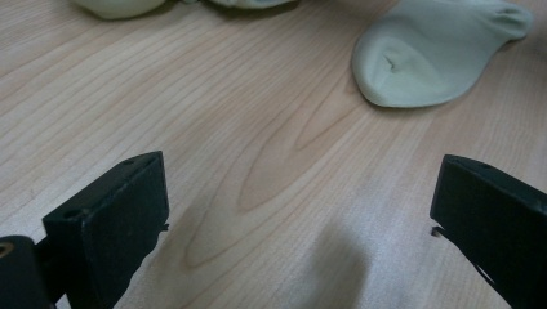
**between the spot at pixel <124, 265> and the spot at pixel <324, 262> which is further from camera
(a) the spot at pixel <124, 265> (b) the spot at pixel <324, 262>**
(b) the spot at pixel <324, 262>

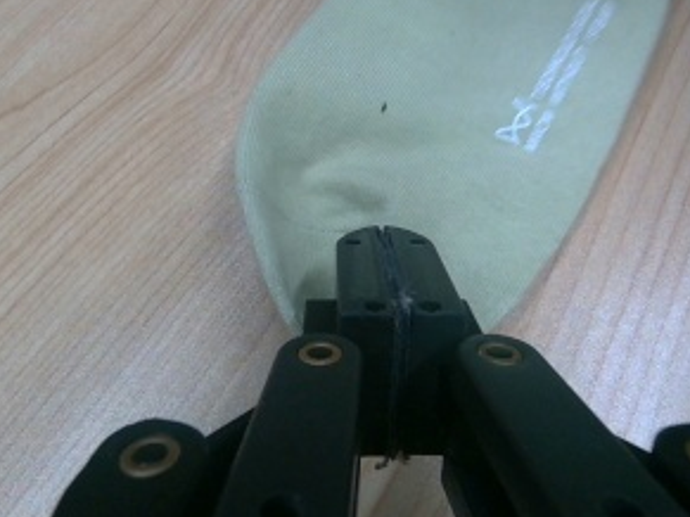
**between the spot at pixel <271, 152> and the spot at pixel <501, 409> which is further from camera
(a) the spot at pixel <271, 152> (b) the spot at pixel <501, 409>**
(a) the spot at pixel <271, 152>

